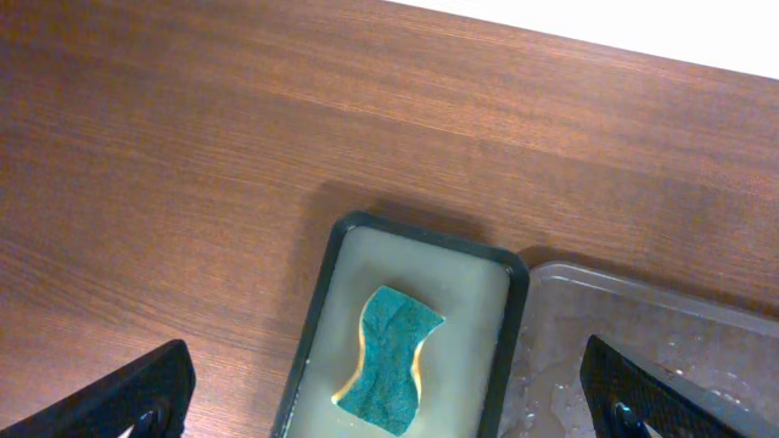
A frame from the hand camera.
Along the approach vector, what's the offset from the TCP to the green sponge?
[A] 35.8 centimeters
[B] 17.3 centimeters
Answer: B
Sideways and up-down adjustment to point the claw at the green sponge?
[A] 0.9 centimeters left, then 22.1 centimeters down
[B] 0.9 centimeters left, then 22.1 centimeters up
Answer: A
